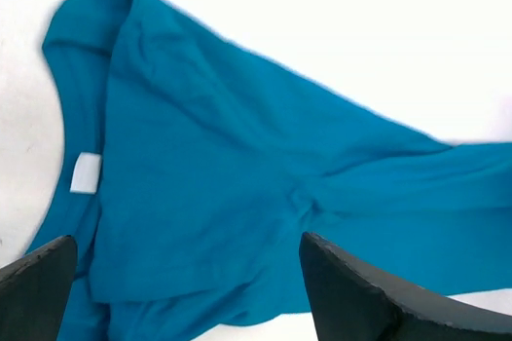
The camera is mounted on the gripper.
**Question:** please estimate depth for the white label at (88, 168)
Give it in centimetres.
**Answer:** 25.3 centimetres

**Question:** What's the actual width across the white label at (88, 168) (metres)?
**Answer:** 0.016 metres

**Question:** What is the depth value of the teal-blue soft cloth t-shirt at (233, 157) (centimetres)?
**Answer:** 30.5 centimetres

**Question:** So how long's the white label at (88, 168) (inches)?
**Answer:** 1.1 inches

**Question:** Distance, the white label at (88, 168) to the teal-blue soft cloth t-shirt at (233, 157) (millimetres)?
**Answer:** 113 millimetres

